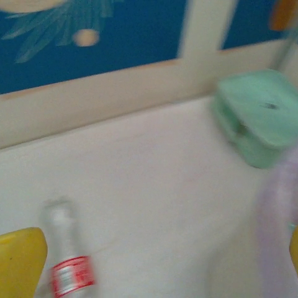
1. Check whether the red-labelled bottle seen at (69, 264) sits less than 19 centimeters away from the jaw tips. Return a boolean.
false
